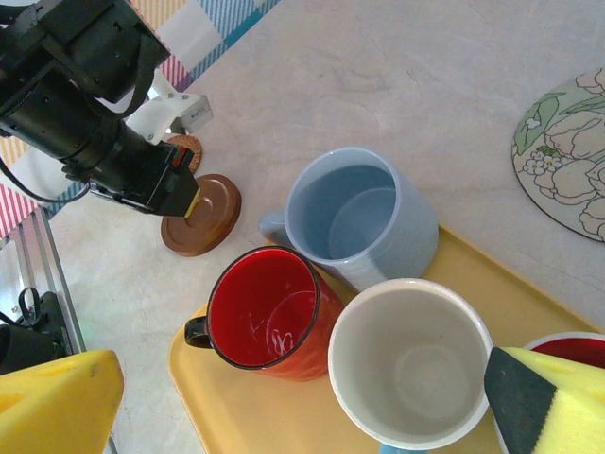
(1) Which edge of the white cup located at (410, 345), right or left as the camera sees it, should a person grab to hold it at the end farthest from the gripper?
Solution: right
(2) In the camera view, which side of the blue cup located at (355, 218), left or right, faces away from the gripper?
Solution: right
(3) If I nudge the white cup located at (410, 345) away from the red cup located at (274, 311), which way does it travel in the photo, right or left?
Solution: right
